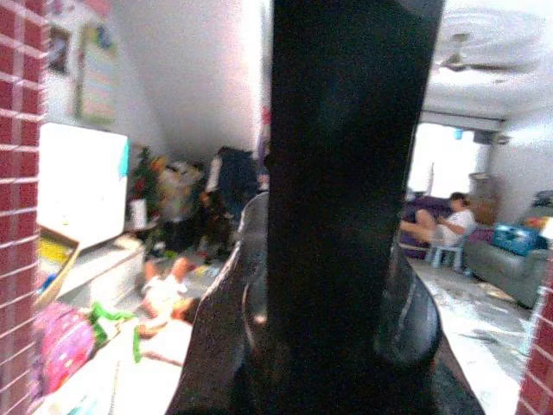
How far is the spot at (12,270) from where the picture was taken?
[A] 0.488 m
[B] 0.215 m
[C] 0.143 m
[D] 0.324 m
[A]
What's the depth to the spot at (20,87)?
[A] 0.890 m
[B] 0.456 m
[B]
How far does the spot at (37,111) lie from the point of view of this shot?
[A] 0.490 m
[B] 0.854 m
[A]
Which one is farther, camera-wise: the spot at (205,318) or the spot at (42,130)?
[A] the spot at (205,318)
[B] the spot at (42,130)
[B]
